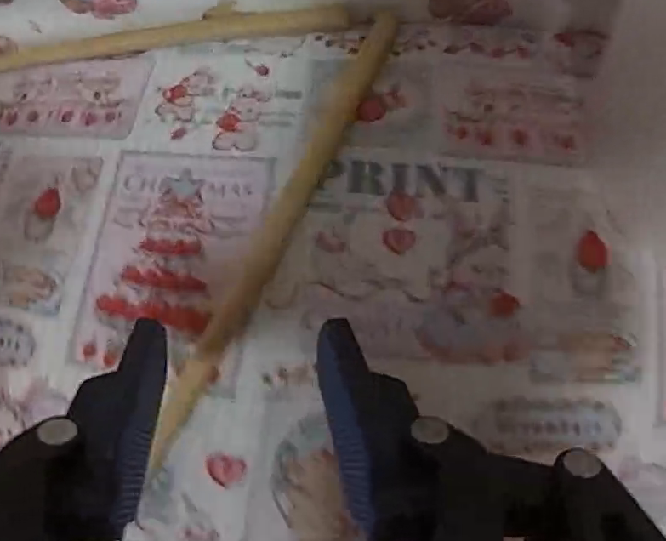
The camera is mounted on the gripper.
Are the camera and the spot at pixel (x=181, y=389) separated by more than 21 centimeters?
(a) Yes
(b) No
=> (b) No
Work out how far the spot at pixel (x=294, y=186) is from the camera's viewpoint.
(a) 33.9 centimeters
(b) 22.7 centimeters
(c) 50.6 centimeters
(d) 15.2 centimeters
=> (d) 15.2 centimeters
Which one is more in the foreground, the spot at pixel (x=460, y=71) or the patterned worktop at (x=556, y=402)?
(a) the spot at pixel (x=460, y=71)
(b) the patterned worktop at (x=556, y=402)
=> (b) the patterned worktop at (x=556, y=402)
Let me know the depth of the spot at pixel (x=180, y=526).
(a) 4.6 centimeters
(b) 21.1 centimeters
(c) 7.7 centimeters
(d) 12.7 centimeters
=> (d) 12.7 centimeters
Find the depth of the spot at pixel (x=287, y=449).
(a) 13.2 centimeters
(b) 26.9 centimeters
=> (a) 13.2 centimeters
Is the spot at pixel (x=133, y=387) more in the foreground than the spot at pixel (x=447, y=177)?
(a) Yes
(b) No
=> (a) Yes
